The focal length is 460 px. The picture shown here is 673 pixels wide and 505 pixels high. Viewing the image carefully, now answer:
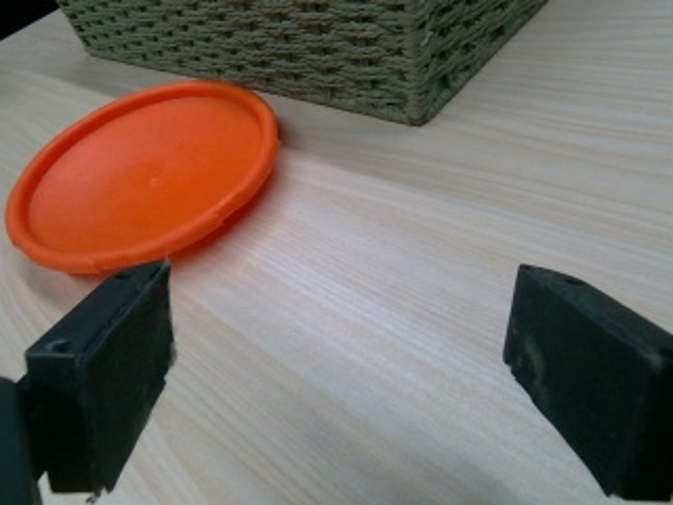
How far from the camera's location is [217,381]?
0.16m

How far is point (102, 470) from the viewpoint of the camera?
64mm

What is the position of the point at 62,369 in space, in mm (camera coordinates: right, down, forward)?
(-37, 16, 58)

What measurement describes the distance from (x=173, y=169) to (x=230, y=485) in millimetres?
174

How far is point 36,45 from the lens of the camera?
1.655 ft

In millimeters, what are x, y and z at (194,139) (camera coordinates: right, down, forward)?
(-83, -66, 261)

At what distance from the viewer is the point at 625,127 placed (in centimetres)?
20.9

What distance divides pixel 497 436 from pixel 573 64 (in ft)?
0.67

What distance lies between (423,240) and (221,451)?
10.9cm

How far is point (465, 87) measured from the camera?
0.26 meters

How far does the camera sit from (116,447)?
6.9cm

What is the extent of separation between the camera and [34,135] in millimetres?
336

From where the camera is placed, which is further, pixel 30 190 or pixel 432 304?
pixel 30 190

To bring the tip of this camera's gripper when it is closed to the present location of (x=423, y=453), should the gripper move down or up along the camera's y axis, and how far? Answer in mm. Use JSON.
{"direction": "down", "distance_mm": 51}

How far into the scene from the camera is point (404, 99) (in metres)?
0.23

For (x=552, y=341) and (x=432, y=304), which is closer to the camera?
(x=552, y=341)

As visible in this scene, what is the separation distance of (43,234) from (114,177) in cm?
5.1

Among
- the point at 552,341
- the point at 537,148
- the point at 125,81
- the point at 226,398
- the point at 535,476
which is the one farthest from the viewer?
the point at 125,81

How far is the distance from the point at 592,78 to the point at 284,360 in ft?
0.67

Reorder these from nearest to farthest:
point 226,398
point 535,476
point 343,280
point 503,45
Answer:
1. point 535,476
2. point 226,398
3. point 343,280
4. point 503,45

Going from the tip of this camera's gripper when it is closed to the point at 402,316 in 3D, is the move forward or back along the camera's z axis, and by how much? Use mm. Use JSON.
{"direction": "forward", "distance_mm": 54}

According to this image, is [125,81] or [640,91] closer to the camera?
[640,91]

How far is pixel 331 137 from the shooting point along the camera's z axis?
24.8 cm

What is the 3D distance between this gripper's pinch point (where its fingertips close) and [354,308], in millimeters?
62

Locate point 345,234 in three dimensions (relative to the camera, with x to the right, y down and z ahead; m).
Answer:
(0.004, -0.008, 0.199)

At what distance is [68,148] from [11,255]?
0.07 meters

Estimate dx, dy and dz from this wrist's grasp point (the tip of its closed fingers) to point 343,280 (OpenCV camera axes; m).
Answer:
(0.004, 0.005, 0.069)
